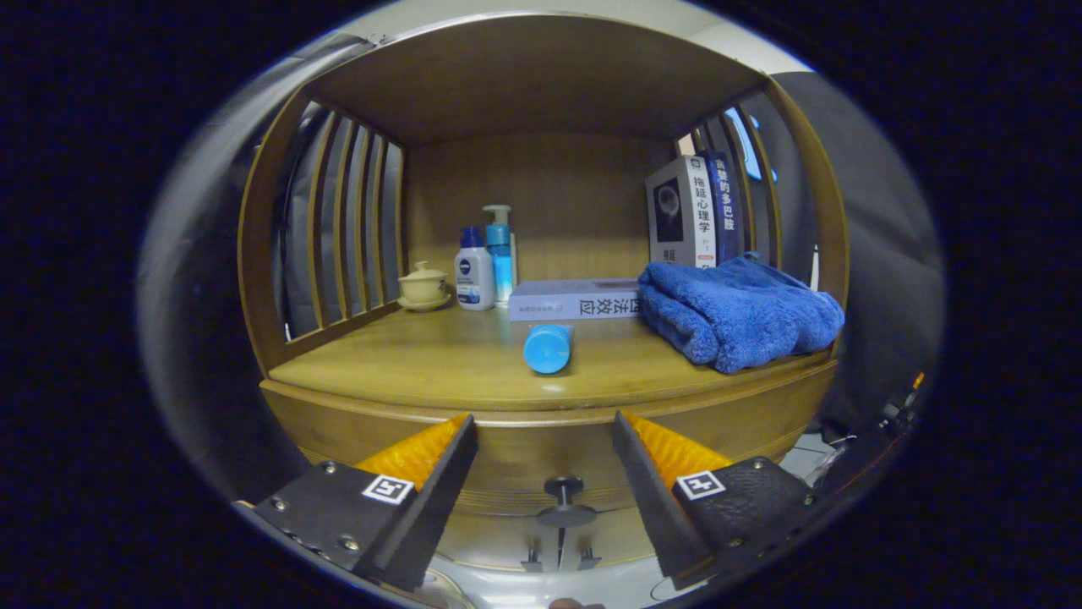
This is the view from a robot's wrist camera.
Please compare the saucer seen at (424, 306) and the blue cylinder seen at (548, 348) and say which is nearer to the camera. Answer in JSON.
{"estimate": "blue cylinder"}

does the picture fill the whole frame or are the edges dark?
the edges are dark, with the scene showing in a rounded fisheye view.

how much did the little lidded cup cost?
there's no way to tell its price from the photo.

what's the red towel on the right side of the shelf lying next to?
the towel is blue, and it's next to some books

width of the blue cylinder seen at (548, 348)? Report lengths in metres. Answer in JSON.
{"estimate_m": 0.031}

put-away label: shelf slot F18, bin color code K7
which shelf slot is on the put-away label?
slot F18

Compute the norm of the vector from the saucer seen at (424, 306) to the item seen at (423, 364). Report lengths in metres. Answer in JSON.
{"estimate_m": 0.213}

